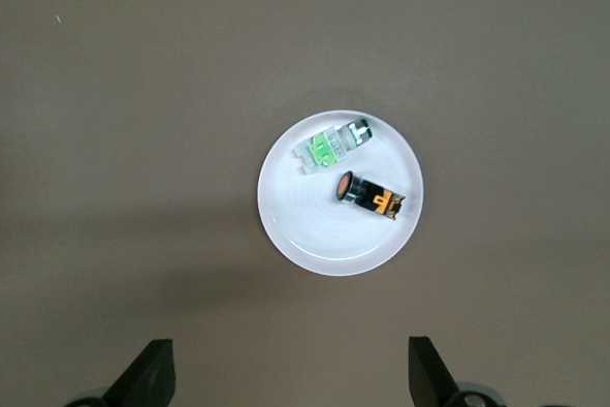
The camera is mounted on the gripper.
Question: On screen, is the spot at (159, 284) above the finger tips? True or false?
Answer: True

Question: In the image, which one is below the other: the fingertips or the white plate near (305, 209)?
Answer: The fingertips

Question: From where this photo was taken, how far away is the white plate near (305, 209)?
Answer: 0.455 m

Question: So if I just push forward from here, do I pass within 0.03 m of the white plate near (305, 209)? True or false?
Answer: True

